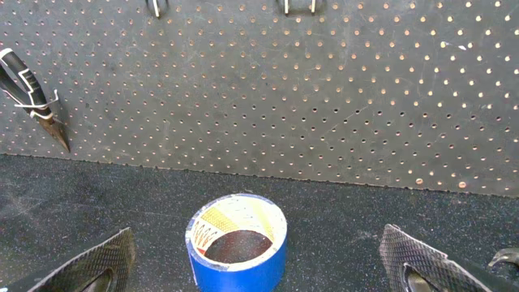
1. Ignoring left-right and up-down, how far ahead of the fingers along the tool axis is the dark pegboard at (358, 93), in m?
Approximately 0.235 m.
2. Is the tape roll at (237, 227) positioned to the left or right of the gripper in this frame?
Pretty sure it's left.
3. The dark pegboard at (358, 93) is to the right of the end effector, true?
yes
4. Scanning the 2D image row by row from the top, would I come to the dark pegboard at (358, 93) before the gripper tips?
Yes.
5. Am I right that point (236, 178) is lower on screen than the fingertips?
No.
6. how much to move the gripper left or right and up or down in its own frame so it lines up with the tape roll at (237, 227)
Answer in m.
Shift 0.025 m left and 0.136 m down.
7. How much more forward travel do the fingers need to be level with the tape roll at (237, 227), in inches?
5.4 in more.
